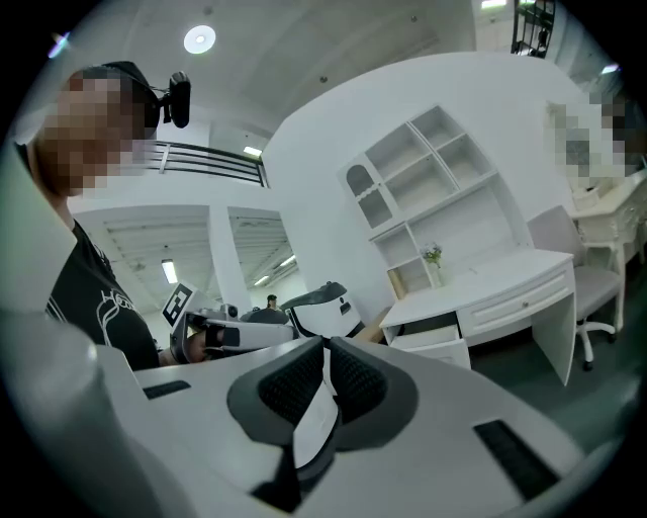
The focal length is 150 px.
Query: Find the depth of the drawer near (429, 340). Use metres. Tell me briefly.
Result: 0.67 m.
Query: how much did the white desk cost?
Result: i can't tell its price from the photo.
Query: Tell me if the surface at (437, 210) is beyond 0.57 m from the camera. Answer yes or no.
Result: Yes.
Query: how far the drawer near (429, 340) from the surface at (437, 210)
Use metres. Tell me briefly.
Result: Straight line: 0.95 m.
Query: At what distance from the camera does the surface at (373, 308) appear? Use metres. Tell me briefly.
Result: Looks like 1.45 m.
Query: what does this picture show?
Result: it's a fisheye view over a gripper in a bright white room, with a person in a black t-shirt on the left and a white desk with shelves on the right.
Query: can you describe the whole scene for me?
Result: a wide, round-edged view looks past a grey and black gripper into a large white room with a high ceiling and a railing up above. on the left, someone in a black t-shirt and a dark cap is near some grey and white equipment, with another person further back. on the right there's a white desk with shelves and a small vase of flowers, plus a light-coloured chair on wheels.
